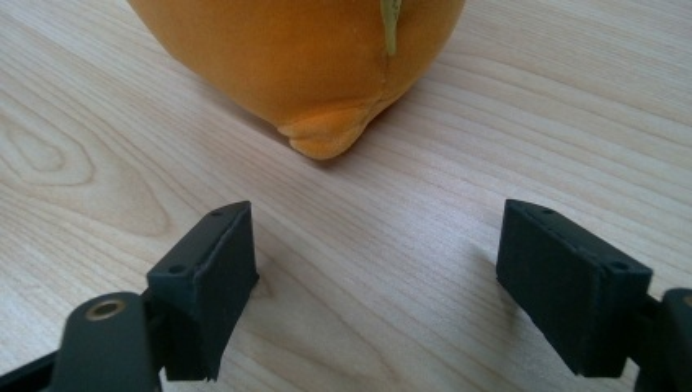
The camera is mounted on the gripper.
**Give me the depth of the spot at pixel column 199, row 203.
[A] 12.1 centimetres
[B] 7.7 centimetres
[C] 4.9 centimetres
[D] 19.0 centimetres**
A

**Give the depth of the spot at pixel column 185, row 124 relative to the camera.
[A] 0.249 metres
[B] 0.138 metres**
B

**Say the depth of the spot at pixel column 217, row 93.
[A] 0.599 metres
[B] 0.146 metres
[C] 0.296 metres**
B

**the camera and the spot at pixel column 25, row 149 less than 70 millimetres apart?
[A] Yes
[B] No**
B

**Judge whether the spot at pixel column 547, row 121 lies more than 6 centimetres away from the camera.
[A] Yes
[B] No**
A

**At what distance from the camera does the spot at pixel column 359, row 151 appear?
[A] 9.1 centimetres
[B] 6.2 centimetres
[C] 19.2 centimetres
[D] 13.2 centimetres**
D

